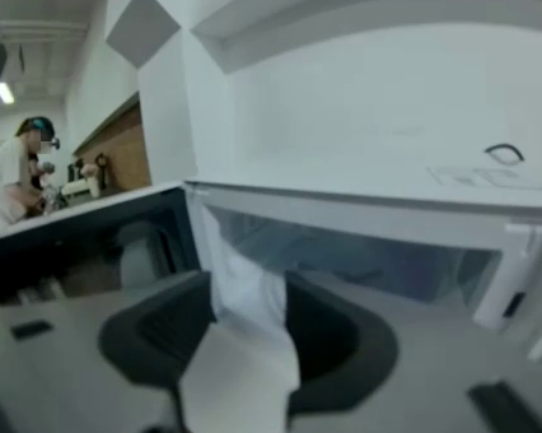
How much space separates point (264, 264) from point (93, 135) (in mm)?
2874

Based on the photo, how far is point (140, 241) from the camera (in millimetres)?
191

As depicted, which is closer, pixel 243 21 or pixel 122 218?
pixel 122 218

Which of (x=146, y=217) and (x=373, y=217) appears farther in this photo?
(x=146, y=217)

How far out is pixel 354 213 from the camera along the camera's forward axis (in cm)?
12.8

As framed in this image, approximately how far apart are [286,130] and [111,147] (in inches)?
80.91

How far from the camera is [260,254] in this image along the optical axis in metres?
0.368

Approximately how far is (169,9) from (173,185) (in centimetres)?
66.0

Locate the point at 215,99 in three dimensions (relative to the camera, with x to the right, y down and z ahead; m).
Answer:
(-0.195, -0.419, 0.588)

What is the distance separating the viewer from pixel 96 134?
5.496ft

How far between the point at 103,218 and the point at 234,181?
0.463 ft

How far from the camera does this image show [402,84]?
37.0cm

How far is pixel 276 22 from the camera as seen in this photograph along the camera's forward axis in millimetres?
432

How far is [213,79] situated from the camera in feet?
1.834

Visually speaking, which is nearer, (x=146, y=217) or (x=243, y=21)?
(x=146, y=217)

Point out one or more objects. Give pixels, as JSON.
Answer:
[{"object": "person", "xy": [26, 167]}]

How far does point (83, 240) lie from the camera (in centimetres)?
13.9

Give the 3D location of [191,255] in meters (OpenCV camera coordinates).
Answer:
(-0.106, 0.055, 0.248)
